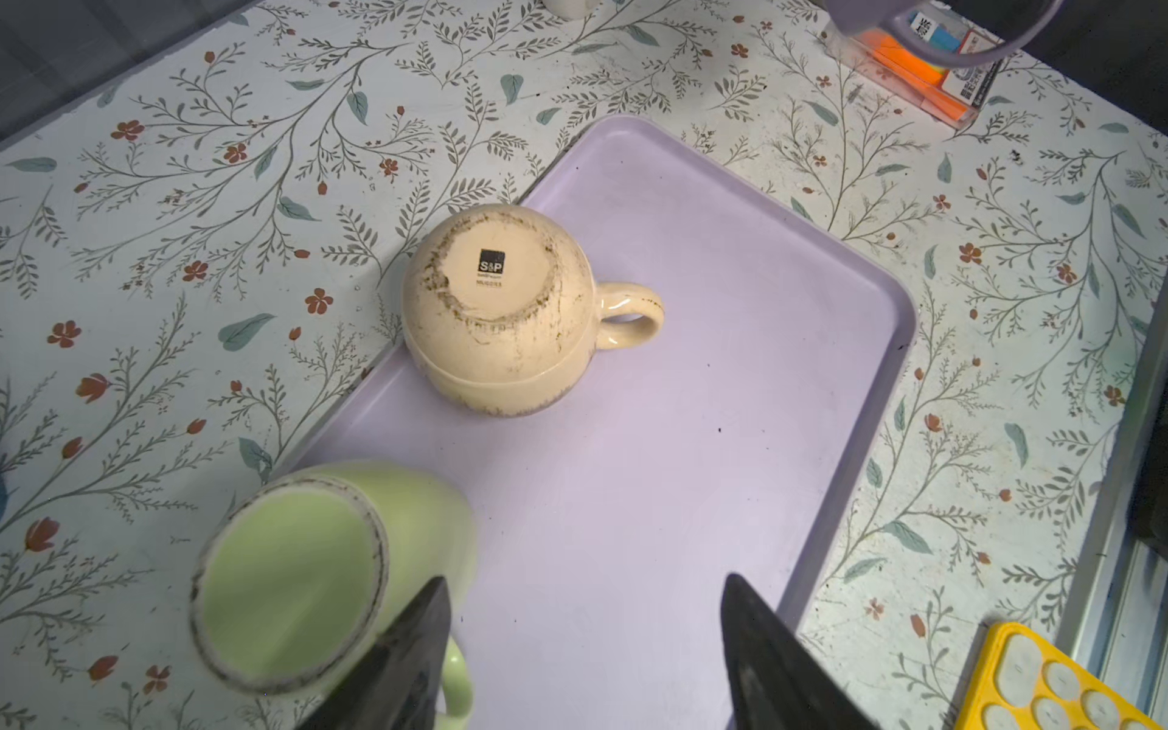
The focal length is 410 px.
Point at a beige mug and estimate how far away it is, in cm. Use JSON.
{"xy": [508, 310], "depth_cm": 17.4}
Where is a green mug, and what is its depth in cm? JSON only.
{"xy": [318, 561], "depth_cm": 13.0}
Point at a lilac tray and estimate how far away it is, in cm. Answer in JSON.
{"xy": [683, 475], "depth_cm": 24.7}
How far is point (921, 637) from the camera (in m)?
0.233
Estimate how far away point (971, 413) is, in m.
0.279
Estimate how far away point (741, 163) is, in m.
0.329
